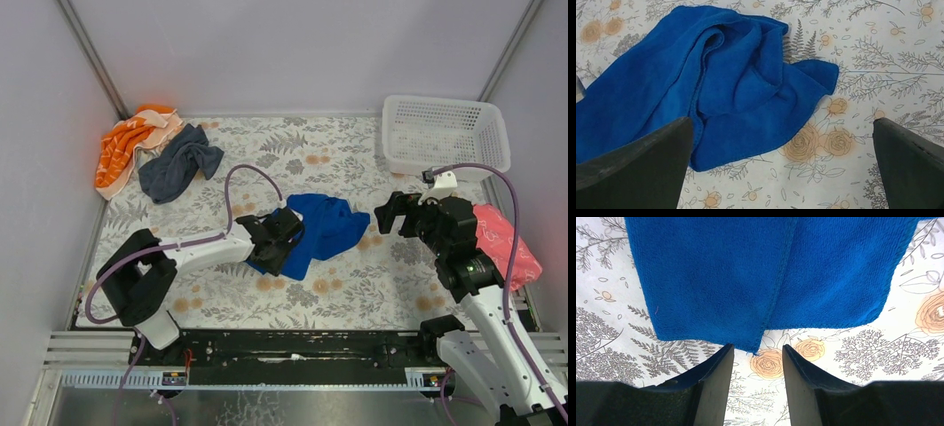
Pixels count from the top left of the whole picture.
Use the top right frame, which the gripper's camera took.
[request] how far is point (x=641, y=73) from point (x=876, y=99) in real life
[reply] I get 0.293m.
[request] how far is point (x=718, y=54) from point (x=598, y=135) in real life
[reply] I get 0.209m.
[request] how far is point (x=854, y=61) from point (x=785, y=17) in real life
[reply] I get 0.105m.
[request] When you look at this picture and think about how far things are from the camera, which would you say is nearer, point (x=785, y=17) or point (x=876, y=99)?
[reply] I'd say point (x=876, y=99).
[request] Which of these two is further from the camera: point (x=682, y=43), point (x=598, y=135)?
[reply] Point (x=598, y=135), I'd say.
